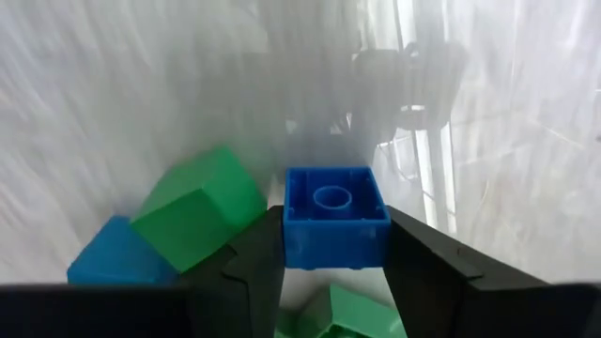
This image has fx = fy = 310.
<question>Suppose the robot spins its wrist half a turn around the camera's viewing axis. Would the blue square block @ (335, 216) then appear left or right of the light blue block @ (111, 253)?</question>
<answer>left</answer>
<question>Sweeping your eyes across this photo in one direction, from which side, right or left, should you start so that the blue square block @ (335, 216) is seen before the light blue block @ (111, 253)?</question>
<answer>right</answer>
